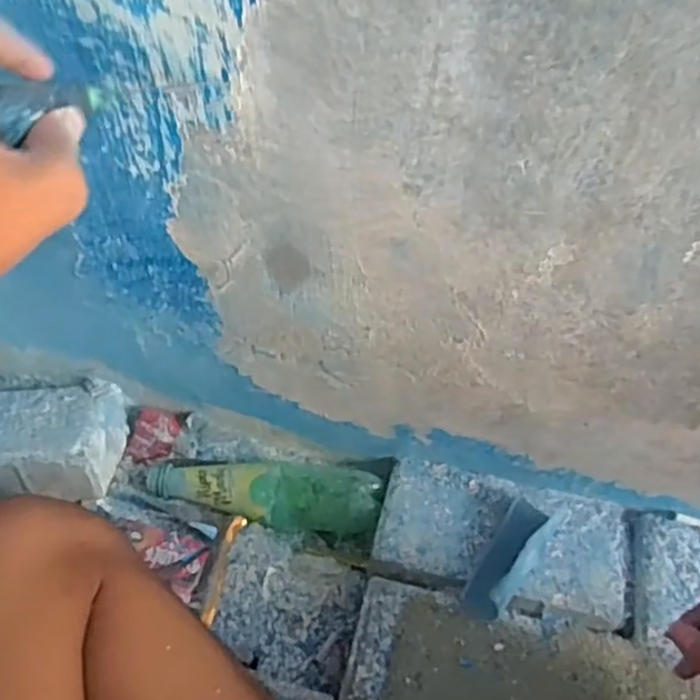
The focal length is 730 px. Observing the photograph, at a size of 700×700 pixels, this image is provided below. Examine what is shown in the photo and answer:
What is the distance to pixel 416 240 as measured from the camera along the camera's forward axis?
0.447 m

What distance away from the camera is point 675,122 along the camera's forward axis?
1.115 feet

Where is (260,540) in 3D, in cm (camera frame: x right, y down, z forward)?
(-8.3, 17.8, 67.6)

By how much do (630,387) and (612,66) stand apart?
256 mm

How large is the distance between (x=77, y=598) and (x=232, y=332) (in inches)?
8.99

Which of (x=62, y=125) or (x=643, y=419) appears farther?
(x=643, y=419)

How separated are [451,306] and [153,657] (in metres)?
0.306

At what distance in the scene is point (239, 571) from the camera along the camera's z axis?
2.148 ft

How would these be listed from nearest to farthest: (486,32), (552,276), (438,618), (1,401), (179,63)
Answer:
(486,32), (179,63), (552,276), (438,618), (1,401)

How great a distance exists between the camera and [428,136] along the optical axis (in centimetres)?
38.4

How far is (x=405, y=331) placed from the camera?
0.527 meters

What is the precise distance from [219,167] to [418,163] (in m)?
0.126

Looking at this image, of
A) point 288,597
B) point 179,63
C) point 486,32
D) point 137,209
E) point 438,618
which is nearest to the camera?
point 486,32

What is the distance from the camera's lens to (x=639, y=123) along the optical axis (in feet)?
1.135

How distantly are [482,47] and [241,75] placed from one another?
128 mm

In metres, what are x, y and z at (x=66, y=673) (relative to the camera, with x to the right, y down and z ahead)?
(-0.180, 0.205, 0.460)

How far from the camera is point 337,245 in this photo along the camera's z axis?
471 millimetres

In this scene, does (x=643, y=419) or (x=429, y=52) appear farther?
(x=643, y=419)

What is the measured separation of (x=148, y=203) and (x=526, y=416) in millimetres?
326

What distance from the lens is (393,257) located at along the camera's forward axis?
0.462 m

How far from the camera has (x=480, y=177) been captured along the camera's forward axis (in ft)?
1.298

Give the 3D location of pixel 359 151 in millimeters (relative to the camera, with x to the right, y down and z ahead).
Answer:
(5, -110, 404)

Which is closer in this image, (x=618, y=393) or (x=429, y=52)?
(x=429, y=52)
